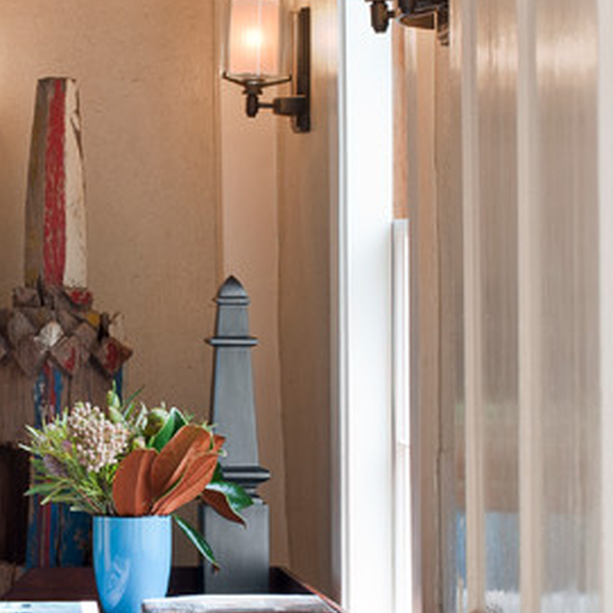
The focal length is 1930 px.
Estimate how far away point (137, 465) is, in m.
2.898
